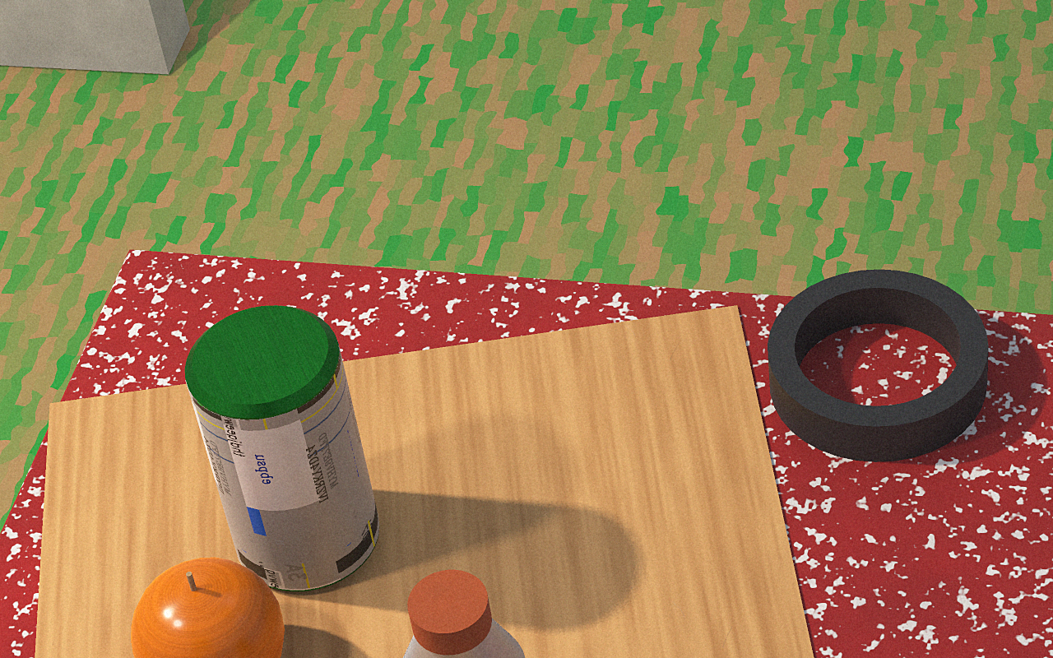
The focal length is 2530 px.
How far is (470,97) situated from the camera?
2.80m

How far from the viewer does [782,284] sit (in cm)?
254.2

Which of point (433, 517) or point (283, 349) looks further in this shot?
point (433, 517)

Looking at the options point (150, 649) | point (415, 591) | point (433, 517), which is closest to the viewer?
point (415, 591)

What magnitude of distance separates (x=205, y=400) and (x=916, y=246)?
1600 mm

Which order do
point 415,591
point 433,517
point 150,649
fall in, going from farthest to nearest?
point 433,517, point 150,649, point 415,591

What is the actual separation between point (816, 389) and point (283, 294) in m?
0.28

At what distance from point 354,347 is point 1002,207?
1469 mm

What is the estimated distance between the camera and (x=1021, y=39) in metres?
2.77

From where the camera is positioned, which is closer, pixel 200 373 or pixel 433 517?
pixel 200 373

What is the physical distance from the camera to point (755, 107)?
2.74 m

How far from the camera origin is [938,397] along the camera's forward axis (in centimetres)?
114.1

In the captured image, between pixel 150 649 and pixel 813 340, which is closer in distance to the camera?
pixel 150 649

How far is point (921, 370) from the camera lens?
118.7 centimetres

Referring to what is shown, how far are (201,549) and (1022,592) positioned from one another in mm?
367

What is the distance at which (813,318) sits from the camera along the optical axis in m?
1.19

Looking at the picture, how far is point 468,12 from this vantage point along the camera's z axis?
2909 mm

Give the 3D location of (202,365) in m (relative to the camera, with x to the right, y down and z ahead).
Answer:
(-0.136, 0.015, 1.065)

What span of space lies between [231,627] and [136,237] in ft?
5.53

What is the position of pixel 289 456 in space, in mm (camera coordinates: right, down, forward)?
(-99, 53, 1064)

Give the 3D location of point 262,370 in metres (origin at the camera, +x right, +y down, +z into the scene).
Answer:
(-0.111, 0.017, 1.059)

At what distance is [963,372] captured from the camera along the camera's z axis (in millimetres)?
1150

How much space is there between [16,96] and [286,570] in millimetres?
1875
